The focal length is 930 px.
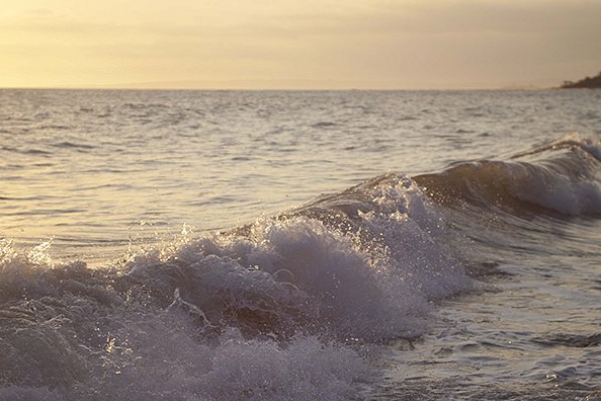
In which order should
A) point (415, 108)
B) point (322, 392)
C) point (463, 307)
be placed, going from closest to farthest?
point (322, 392) → point (463, 307) → point (415, 108)

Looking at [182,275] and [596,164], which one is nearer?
[182,275]

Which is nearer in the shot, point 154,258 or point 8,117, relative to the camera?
point 154,258

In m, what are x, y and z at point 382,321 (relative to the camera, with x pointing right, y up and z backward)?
(0.80, -1.17, -9.00)

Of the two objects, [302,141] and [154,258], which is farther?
[302,141]

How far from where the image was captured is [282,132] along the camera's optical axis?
39.8 meters

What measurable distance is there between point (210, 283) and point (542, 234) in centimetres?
821

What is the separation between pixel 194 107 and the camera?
74286 mm

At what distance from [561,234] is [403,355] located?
840 centimetres

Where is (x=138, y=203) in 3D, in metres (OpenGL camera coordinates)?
(-2.71, -0.04, -15.73)

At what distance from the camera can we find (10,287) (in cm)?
759

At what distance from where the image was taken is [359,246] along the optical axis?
10.8 m

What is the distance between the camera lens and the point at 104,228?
12805 mm

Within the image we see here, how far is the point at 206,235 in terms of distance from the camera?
33.2 ft

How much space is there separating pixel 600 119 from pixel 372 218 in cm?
4618

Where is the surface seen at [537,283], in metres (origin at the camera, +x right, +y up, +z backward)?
(2.80, -0.97, -10.92)

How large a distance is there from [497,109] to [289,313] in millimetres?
70352

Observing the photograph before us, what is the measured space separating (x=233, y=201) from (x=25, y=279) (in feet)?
28.3

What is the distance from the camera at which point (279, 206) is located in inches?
603

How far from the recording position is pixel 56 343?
22.0ft

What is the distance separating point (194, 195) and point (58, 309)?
9609 mm

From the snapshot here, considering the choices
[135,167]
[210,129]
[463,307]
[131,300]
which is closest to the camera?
[131,300]

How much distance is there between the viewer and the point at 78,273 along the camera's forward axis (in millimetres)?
8126
